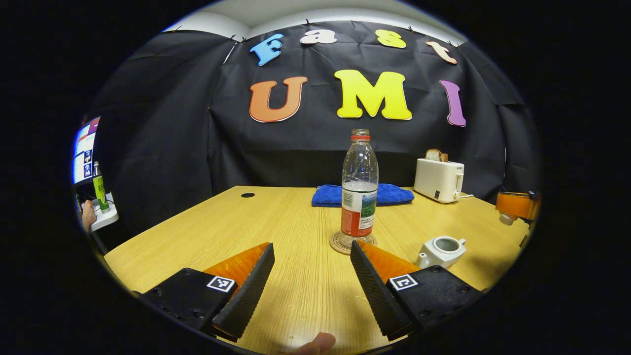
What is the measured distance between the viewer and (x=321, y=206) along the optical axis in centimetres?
46.1

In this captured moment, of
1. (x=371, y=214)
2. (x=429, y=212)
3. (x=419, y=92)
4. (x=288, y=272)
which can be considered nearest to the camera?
(x=288, y=272)

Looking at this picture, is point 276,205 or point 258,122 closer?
point 276,205

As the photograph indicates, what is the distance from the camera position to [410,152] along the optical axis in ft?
1.94

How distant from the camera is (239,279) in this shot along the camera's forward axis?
0.08 m

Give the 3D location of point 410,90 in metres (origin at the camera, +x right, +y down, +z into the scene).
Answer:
(0.458, -0.481, 0.527)

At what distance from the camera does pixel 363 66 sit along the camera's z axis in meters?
0.55

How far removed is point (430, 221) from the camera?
0.31m

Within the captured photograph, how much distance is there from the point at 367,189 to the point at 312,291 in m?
0.18

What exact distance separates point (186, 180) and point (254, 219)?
20.84 inches

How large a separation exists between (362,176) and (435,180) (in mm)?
433

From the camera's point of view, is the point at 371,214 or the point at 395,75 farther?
the point at 395,75

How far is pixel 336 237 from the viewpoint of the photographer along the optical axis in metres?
0.28

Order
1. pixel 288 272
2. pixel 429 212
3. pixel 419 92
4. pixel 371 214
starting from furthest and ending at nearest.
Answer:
pixel 419 92
pixel 429 212
pixel 371 214
pixel 288 272

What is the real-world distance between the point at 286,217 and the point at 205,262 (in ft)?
0.78

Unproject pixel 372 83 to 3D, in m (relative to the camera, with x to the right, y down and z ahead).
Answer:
(0.272, -0.512, 0.561)

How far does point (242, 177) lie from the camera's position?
73.5 centimetres

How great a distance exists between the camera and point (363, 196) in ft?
0.72

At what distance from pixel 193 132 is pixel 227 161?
10.41 inches

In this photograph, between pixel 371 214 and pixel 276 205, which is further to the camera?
pixel 276 205

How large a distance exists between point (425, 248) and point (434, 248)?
0.01 meters

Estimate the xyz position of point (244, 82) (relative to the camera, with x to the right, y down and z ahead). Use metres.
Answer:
(-0.392, -0.618, 0.651)

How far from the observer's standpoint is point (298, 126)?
2.138ft
